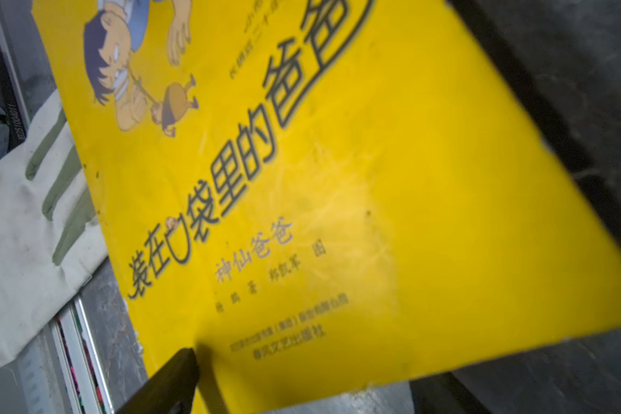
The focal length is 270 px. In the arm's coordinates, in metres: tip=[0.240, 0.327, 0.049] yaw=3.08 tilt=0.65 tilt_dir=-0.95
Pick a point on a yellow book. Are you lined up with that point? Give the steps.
Yellow book: pixel (355, 234)
Going straight down, the gripper lands at: (298, 364)
Gap right in the picture ≈ 0.026 m
Gap up in the picture ≈ 0.044 m
Picture right, in the arm's axes = (cos(yaw), sin(yaw)) = (cos(3.08), sin(3.08)) = (-0.998, 0.062)
Picture up, in the arm's axes = (-sin(yaw), cos(yaw)) = (-0.062, -0.998)
Move = gap right × picture right + gap up × picture up = 0.026 × (-0.998, 0.062) + 0.044 × (-0.062, -0.998) = (-0.029, -0.042) m
New position = tip + move = (0.240, 0.327) + (-0.029, -0.042) = (0.211, 0.285) m
Distance to move = √((-0.029)² + (-0.042)²) = 0.051 m
Lined up (within 0.02 m)? 0.051 ≥ 0.02, so no
